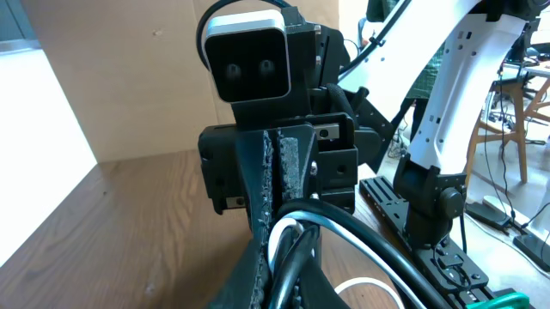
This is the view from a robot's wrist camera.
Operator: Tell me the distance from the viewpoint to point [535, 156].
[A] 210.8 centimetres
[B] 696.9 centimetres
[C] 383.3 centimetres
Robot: A
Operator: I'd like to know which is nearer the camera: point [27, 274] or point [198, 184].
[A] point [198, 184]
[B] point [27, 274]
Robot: B
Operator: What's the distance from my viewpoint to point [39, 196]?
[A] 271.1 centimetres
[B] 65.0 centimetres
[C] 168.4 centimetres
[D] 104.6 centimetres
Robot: B
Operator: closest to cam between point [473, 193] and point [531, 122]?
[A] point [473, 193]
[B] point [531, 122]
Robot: A
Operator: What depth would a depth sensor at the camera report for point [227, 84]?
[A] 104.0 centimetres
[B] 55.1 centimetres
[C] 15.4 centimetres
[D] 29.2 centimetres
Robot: C
